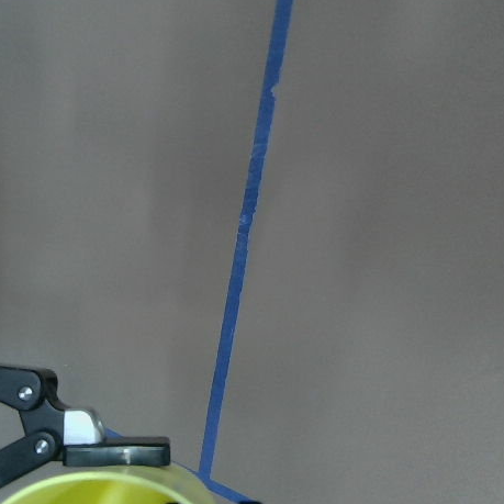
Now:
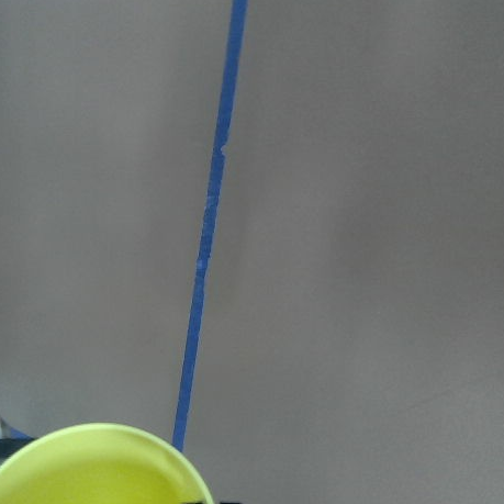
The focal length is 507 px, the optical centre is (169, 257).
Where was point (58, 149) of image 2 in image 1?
[84, 96]
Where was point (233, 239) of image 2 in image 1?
[280, 193]
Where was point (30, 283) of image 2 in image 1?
[53, 243]
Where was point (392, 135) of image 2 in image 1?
[472, 71]
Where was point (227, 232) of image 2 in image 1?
[274, 184]
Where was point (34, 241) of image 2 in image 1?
[57, 197]
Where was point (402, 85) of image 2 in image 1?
[487, 12]
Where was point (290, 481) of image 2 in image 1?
[335, 452]
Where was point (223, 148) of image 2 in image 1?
[272, 90]
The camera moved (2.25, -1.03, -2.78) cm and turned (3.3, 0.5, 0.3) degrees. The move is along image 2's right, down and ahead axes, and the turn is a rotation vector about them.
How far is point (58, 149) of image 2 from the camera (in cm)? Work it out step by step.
In image 1: (84, 96)
Lens distortion: small
Corrected for the turn = (84, 96) rotated by (-3.3, -0.5, -0.3) degrees = (80, 128)
Parallax in x = 80 - 58 = 22 px
Pixels from centre = 80 - 169 = -89 px
Depth = (focal length × move right - pixels from centre × move ahead) / parallax = (507 × 2.25 - (-89) × (-2.78)) / 22 = (1140.75 - 247.42) / 22 = 893.33 / 22 = 40.6 cm
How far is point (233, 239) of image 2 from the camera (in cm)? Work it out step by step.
In image 1: (280, 193)
Lens distortion: small
Corrected for the turn = (280, 193) rotated by (-3.3, -0.5, -0.3) degrees = (275, 222)
Parallax in x = 275 - 233 = 42 px
Pixels from centre = 275 - 169 = 106 px
Depth = (focal length × move right - pixels from centre × move ahead) / parallax = (507 × 2.25 - 106 × (-2.78)) / 42 = (1140.75 - (-294.68)) / 42 = 1435.43 / 42 = 34.2 cm
